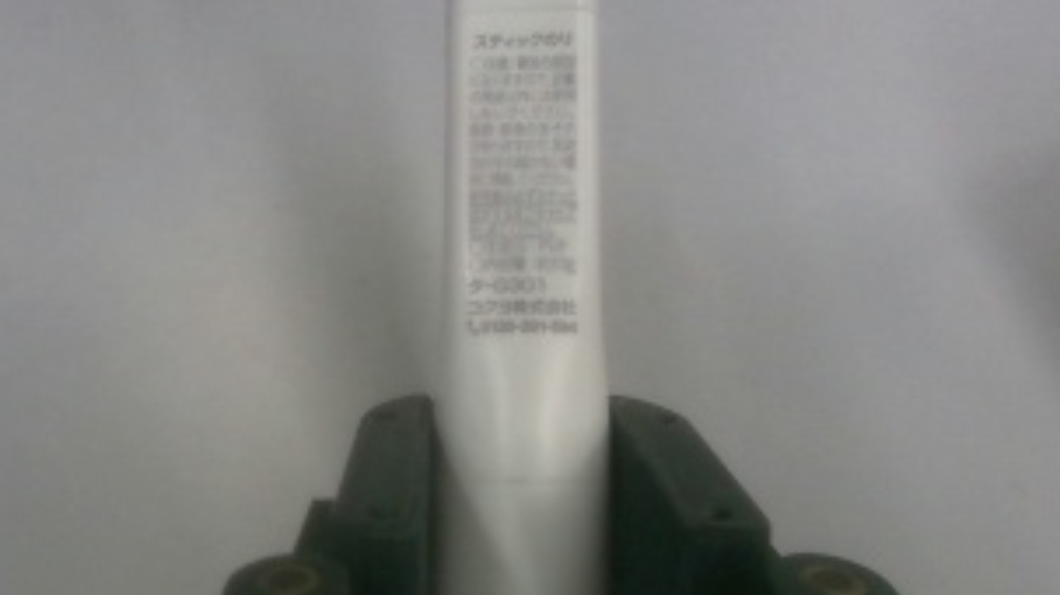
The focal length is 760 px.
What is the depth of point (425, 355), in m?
0.15
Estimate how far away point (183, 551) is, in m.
0.13
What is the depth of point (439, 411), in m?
0.08
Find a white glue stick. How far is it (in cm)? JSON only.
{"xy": [519, 386], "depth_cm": 7.8}
